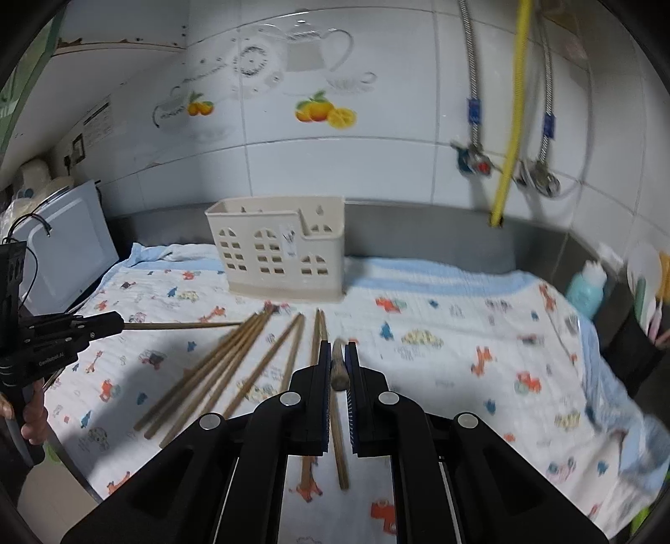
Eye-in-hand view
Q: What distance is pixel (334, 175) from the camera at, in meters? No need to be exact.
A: approx. 0.41 m
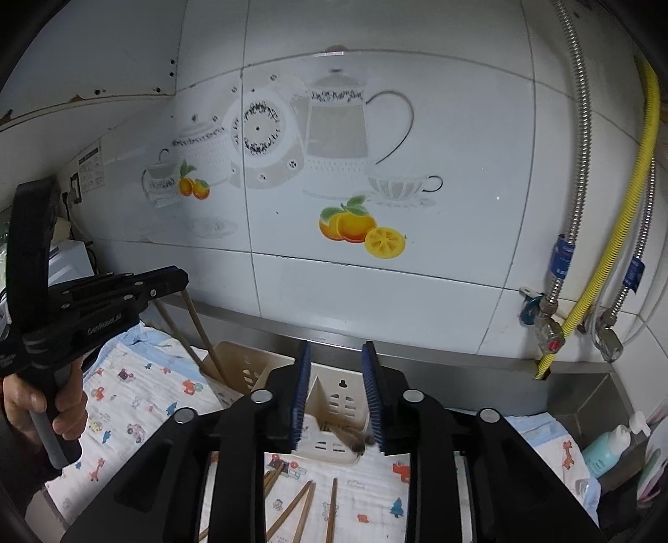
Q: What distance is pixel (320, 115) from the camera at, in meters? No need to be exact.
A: approx. 0.23 m
